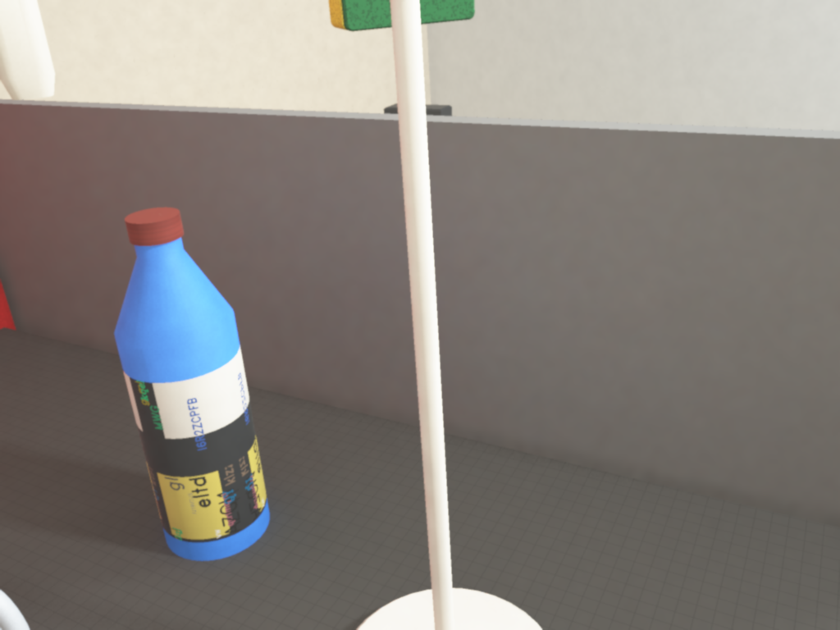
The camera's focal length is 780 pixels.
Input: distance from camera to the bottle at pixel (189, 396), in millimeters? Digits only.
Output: 450
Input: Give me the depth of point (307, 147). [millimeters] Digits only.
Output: 591
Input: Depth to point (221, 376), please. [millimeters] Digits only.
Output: 458
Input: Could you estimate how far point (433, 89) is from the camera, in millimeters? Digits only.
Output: 4224
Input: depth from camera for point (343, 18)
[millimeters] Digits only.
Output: 409
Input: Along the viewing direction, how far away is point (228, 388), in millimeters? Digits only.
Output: 465
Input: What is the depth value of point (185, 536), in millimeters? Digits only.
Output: 493
